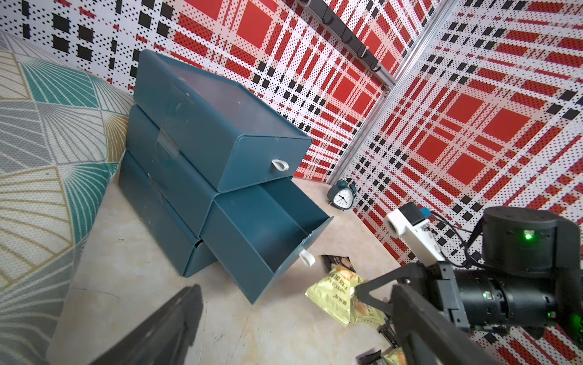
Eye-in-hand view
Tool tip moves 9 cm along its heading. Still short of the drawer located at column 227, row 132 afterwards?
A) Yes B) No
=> A)
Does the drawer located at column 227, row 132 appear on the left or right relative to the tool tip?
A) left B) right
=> A)
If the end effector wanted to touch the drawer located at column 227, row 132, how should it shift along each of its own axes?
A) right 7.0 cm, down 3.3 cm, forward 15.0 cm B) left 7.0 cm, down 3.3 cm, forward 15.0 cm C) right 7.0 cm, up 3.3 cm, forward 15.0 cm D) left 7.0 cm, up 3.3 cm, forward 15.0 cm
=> D)
